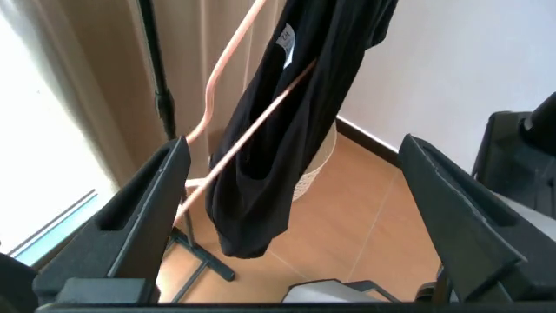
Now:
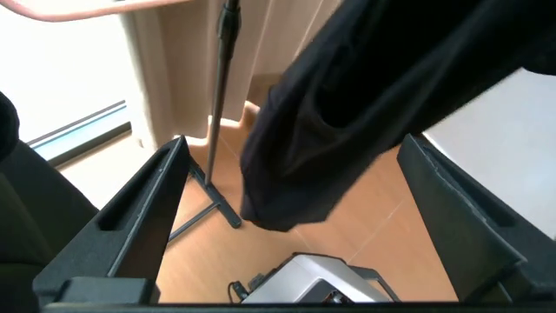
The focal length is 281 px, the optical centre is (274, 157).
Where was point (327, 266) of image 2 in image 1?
[322, 289]
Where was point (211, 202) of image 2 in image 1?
[200, 262]
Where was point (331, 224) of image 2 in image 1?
[321, 250]
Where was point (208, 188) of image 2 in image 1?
[195, 249]
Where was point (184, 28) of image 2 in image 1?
[133, 112]
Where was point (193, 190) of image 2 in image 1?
[180, 256]
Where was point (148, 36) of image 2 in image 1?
[101, 129]
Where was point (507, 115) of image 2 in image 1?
[438, 107]
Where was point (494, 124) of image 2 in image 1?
[432, 118]
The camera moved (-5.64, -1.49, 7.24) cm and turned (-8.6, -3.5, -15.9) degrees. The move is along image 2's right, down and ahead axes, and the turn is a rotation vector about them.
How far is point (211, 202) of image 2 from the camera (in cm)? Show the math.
Same point in image 1: (200, 262)
Lens distortion: small
With the camera's turn undone = (200, 262) rotated by (8.6, 3.5, 15.9) degrees = (202, 195)
Parallax in x = 202 - 211 = -9 px, too small to triangulate
Depth ≈ 110.1 cm
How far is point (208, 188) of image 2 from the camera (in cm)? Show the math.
Same point in image 1: (195, 249)
Lens distortion: small
With the camera's turn undone = (195, 249) rotated by (8.6, 3.5, 15.9) degrees = (200, 182)
Parallax in x = 200 - 208 = -8 px, too small to triangulate
Depth ≈ 111.0 cm
